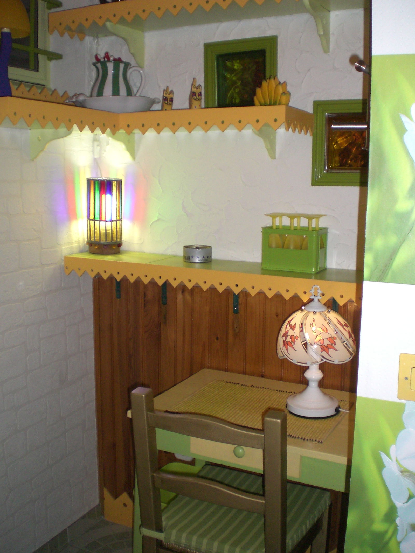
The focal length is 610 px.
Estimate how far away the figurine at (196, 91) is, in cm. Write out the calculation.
Endpoints: (195, 77), (194, 109)
True size ≈ 10.1 cm
Apparent size = sqrt((195 - 194)^2 + (109 - 77)^2) = 32 px
Distance from the camera = focal length * true size / apparent size = 610 * 10.1 / 32 = 192.5 cm
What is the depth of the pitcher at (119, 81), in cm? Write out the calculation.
Endpoints: (94, 81), (144, 81)
True size ≈ 16.9 cm
Apparent size = 144 - 94 = 50 px
Distance from the camera = focal length * true size / apparent size = 610 * 16.9 / 50 = 206.2 cm
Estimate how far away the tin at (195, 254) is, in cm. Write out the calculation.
Endpoints: (182, 253), (211, 253)
True size ≈ 9.9 cm
Apparent size = 211 - 182 = 29 px
Distance from the camera = focal length * true size / apparent size = 610 * 9.9 / 29 = 208.2 cm
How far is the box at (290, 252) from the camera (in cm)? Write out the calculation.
Endpoints: (261, 249), (326, 249)
True size ≈ 20.6 cm
Apparent size = 326 - 261 = 65 px
Distance from the camera = focal length * true size / apparent size = 610 * 20.6 / 65 = 193.3 cm
